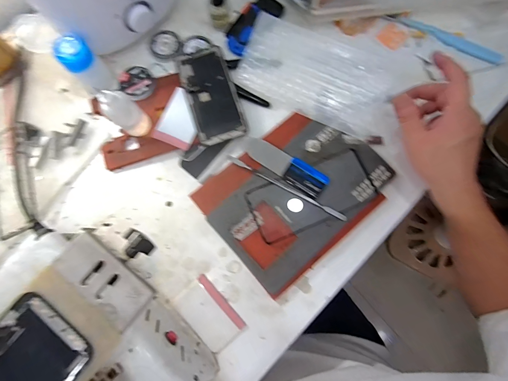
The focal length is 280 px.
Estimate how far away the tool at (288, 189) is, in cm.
36.5
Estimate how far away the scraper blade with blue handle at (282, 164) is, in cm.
37.2
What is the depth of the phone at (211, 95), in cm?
39.5
